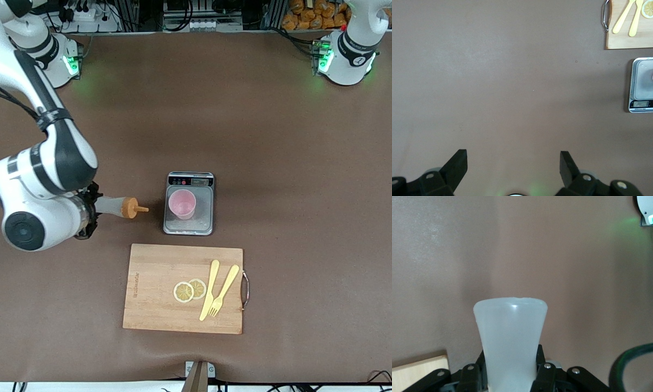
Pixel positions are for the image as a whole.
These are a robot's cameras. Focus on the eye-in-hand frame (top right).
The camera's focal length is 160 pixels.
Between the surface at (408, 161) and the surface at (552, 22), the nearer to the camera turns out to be the surface at (552, 22).
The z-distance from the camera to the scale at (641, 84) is fifty-six centimetres.
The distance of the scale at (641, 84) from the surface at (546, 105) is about thirty-four centimetres.
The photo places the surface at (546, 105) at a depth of sixty-two centimetres.
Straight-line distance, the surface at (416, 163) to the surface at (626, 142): eighty-nine centimetres.
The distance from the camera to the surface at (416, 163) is sixty-eight centimetres.
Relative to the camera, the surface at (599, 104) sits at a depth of sixty-one centimetres.
